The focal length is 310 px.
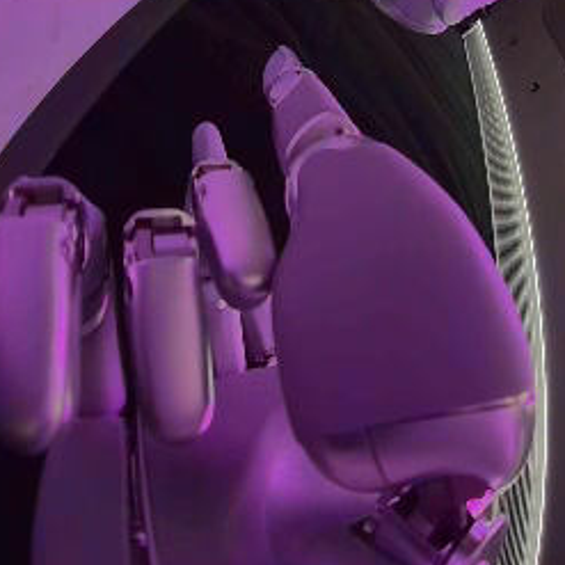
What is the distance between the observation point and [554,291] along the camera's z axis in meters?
1.180

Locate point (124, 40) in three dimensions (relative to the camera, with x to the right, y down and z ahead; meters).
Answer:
(-0.168, -0.189, 0.249)

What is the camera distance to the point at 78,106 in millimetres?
242

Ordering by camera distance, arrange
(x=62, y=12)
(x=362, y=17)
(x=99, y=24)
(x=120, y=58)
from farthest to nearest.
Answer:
(x=362, y=17), (x=120, y=58), (x=99, y=24), (x=62, y=12)

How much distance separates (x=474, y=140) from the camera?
1660 millimetres

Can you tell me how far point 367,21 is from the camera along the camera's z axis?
1216mm

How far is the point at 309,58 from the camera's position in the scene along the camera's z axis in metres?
0.915

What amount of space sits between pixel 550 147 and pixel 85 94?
84.84 inches

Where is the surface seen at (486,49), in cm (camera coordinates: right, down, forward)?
(175.6, -148.6, 191.9)

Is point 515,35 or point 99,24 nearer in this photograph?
point 99,24

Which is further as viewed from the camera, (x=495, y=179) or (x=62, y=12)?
(x=495, y=179)

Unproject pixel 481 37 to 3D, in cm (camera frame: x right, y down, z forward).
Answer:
(179.8, -163.8, 198.9)

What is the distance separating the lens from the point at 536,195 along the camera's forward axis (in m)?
1.373

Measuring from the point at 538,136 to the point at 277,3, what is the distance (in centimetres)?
172.9

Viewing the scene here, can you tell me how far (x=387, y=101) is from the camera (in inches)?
46.01

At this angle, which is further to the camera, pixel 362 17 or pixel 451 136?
pixel 451 136

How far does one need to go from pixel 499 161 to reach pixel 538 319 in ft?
2.934

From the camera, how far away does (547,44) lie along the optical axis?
1422mm

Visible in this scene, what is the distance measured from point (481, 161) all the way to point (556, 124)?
54.2 cm

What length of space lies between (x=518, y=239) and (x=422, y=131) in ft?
2.495

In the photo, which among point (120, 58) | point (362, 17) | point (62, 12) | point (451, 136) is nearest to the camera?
point (62, 12)

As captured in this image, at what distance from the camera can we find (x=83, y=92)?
23.4 cm

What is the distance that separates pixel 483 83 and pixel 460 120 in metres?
0.670
